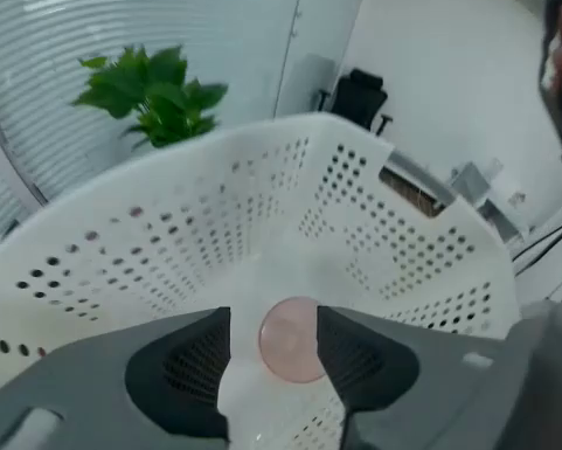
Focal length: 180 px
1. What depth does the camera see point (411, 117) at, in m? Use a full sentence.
In camera coordinates, point (411, 117) has a depth of 1.505 m.
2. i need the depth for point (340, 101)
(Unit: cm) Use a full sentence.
The distance from the camera to point (340, 101) is 155.5 cm.
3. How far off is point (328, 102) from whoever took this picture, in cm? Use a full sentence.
The range from the camera to point (328, 102) is 158.0 cm.
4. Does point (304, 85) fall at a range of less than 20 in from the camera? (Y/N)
N
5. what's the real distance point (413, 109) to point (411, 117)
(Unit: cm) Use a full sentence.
The distance separating point (413, 109) and point (411, 117) is roughly 9.3 cm.
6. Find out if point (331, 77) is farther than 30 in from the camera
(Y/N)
Y
